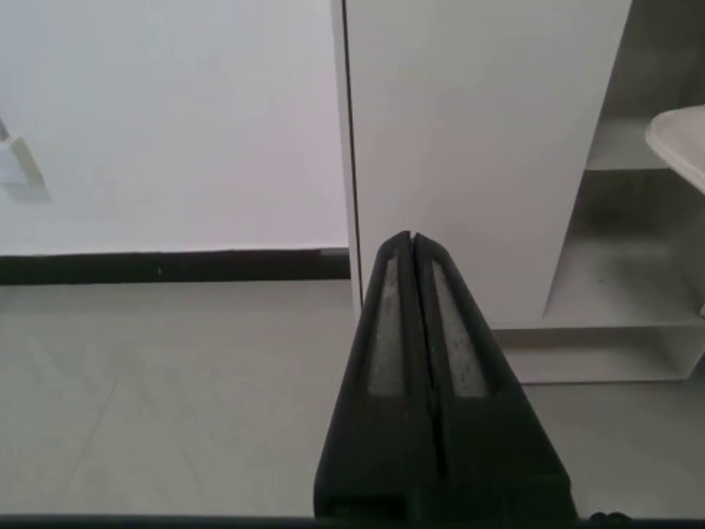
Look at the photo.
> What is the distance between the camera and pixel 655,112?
55 centimeters
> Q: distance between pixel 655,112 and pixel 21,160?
80 centimeters
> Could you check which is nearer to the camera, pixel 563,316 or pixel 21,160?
pixel 563,316
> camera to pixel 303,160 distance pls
64 centimeters
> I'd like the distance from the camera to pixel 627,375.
60 centimeters
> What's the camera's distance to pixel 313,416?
58 centimeters
